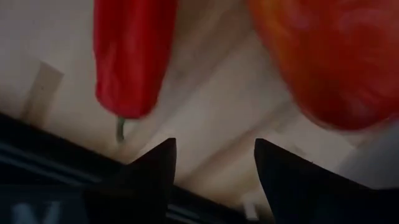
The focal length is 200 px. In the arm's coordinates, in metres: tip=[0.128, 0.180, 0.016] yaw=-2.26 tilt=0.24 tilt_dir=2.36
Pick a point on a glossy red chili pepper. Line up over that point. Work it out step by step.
Glossy red chili pepper: pixel (132, 52)
Going straight down, the gripper lands at: (217, 110)
Offset right in the picture ≈ -0.038 m
Offset up in the picture ≈ 0.051 m
Picture right, in the arm's axes = (cos(yaw), sin(yaw)) = (cos(-2.26), sin(-2.26)) = (-0.636, -0.772)
Picture up, in the arm's axes = (-sin(yaw), cos(yaw)) = (0.772, -0.636)
Move = offset right · picture right + offset up · picture up = -0.038 · (-0.636, -0.772) + 0.051 · (0.772, -0.636) = (0.064, -0.003) m
Target = tip + move = (0.128, 0.180) + (0.064, -0.003) = (0.192, 0.177) m
Distance to move = √(0.064² + (-0.003)²) = 0.064 m
Lined up already (within 0.02 m)? 0.064 ≥ 0.02, so no
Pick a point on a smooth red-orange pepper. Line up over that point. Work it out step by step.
Smooth red-orange pepper: pixel (324, 59)
Going straight down, the gripper lands at: (217, 110)
Offset right in the picture ≈ 0.033 m
Offset up in the picture ≈ 0.054 m
Picture right, in the arm's axes = (cos(yaw), sin(yaw)) = (cos(-2.26), sin(-2.26)) = (-0.636, -0.772)
Picture up, in the arm's axes = (-sin(yaw), cos(yaw)) = (0.772, -0.636)
Move = offset right · picture right + offset up · picture up = 0.033 · (-0.636, -0.772) + 0.054 · (0.772, -0.636) = (0.021, -0.060) m
Target = tip + move = (0.128, 0.180) + (0.021, -0.060) = (0.149, 0.120) m
Distance to move = √(0.021² + (-0.060)²) = 0.064 m
Lined up already (within 0.02 m)? 0.064 ≥ 0.02, so no
